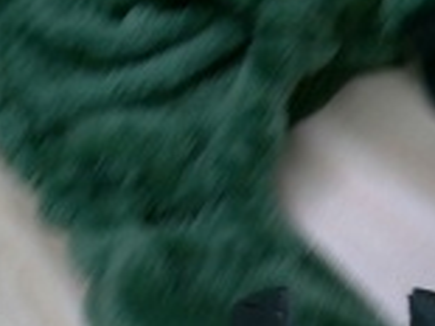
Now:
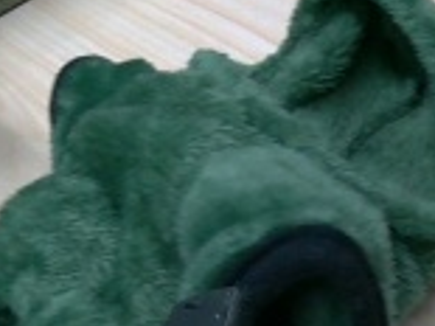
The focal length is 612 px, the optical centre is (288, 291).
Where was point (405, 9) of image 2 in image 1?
out of view
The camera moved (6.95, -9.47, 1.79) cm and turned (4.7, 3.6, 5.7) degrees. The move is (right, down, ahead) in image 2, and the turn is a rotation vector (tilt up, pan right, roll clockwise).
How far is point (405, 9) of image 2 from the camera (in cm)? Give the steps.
In image 1: out of view, so can't triangulate
Depth by eye: about 18.9 cm
